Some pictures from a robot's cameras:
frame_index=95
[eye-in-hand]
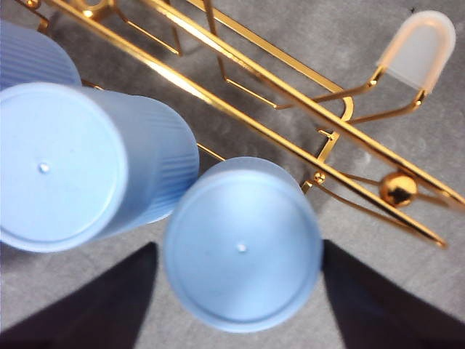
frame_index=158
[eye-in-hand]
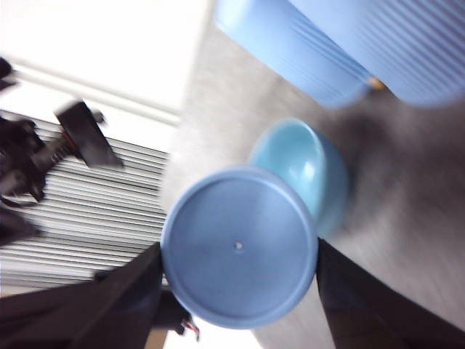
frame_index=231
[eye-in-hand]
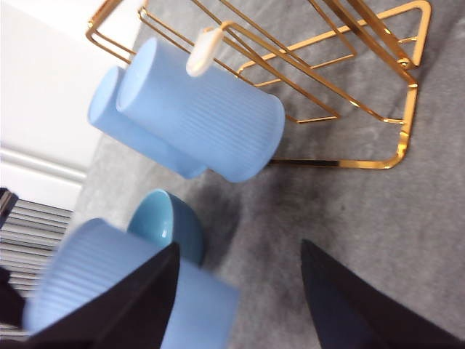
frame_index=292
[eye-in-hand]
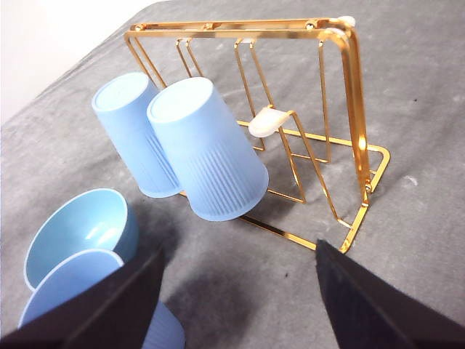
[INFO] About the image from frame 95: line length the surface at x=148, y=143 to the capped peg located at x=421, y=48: 102mm
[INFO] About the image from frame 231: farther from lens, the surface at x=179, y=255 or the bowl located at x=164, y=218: The bowl located at x=164, y=218
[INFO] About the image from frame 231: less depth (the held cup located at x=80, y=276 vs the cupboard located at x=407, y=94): The held cup
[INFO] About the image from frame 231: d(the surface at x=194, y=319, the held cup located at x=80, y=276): 74mm
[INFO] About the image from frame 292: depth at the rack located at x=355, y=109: 226mm
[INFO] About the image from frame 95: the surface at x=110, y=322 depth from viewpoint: 87mm
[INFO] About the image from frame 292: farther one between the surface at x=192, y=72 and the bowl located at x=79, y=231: The surface at x=192, y=72
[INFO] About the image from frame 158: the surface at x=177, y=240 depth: 116mm
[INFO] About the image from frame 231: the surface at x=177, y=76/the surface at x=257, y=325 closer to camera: The surface at x=177, y=76
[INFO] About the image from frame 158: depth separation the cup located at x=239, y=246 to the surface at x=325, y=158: 134mm
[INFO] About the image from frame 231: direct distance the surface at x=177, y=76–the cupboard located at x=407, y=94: 155mm
